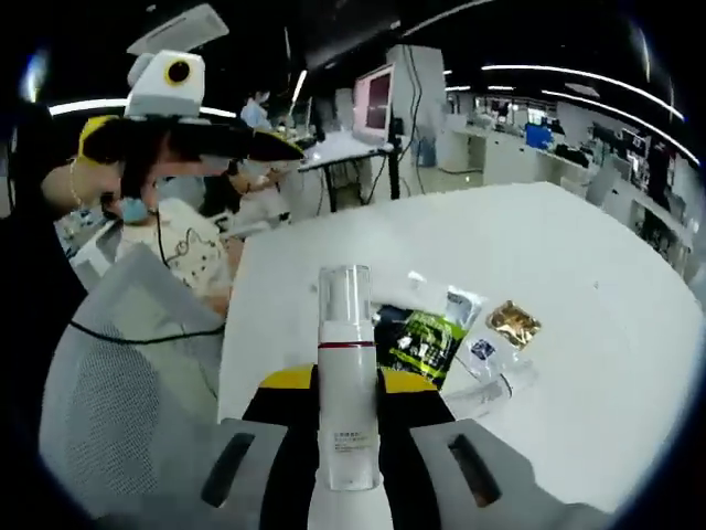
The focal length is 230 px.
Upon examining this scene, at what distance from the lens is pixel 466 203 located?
0.544 metres

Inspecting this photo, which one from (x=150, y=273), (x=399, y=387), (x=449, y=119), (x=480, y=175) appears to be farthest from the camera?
(x=480, y=175)

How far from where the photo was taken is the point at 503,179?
2166 millimetres

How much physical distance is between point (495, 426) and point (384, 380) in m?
0.165

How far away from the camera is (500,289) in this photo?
28.8 centimetres

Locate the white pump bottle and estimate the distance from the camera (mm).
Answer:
(345, 377), 96 mm

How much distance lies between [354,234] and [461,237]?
215mm

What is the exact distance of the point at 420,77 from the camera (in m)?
3.098

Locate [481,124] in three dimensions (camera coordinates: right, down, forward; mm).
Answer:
(2458, -2634, 3251)

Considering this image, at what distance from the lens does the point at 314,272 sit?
38.8cm

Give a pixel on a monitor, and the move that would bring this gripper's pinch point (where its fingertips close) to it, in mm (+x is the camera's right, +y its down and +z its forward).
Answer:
[373,102], offset (62, -555, 458)

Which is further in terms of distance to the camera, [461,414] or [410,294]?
[410,294]

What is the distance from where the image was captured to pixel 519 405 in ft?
0.504

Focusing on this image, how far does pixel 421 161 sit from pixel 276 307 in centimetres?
397.9

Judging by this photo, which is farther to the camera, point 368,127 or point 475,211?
point 368,127

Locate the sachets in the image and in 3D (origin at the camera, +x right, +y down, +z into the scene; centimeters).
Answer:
(425,342), at (8.4, 8.6, 24.1)

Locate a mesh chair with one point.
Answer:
(121, 377)

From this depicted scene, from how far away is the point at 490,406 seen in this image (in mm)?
147

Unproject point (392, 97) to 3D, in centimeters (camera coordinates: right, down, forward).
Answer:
(11.0, -43.5, 48.4)

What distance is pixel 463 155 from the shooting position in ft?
10.233

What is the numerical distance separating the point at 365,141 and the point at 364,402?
74.8cm
